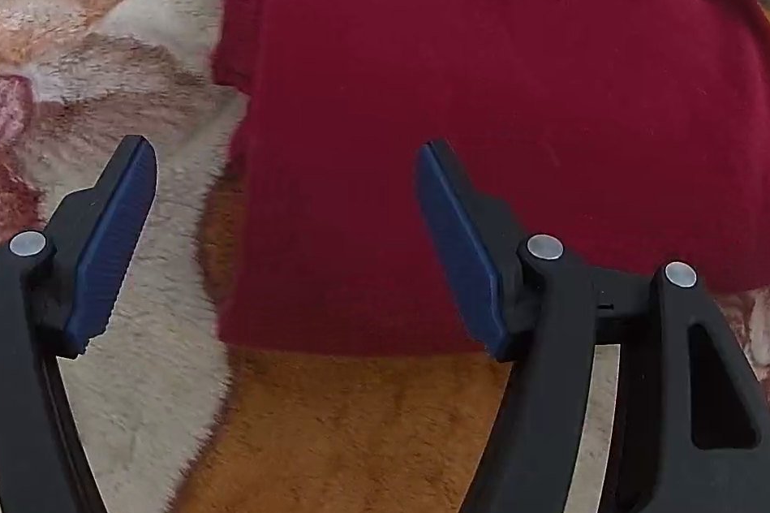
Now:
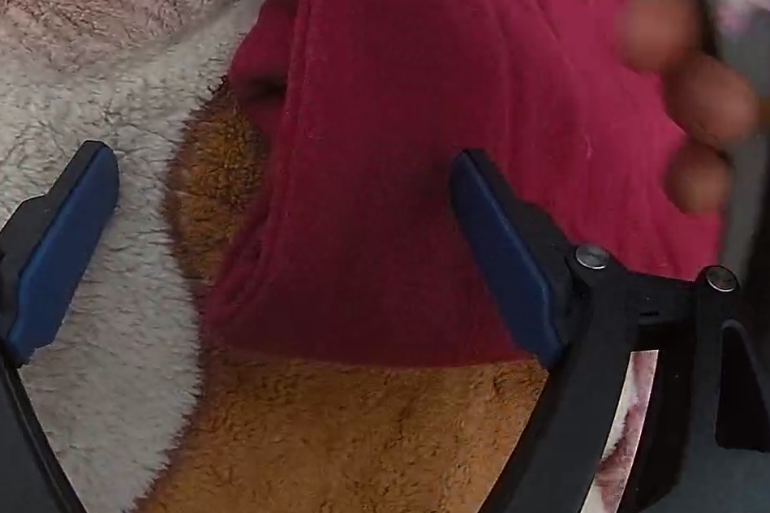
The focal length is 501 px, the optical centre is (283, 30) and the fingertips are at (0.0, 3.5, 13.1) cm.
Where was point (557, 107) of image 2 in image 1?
[521, 119]
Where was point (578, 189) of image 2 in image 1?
[547, 196]
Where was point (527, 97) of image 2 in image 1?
[490, 112]
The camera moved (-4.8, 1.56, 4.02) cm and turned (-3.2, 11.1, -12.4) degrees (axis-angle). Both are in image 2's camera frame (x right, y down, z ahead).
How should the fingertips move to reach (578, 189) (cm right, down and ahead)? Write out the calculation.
In image 1: (547, 196)
Lens distortion: too large to triangulate
Depth by eye ≈ 14.2 cm
Right of the camera ≈ 10.0 cm
Down from the camera ≈ 5.4 cm
From the fingertips = (right, down, depth) − fingertips = (10.0, 5.4, 14.2) − (0.0, 3.5, 13.1) = (10.0, 1.9, 1.1) cm
Between the fingers? no
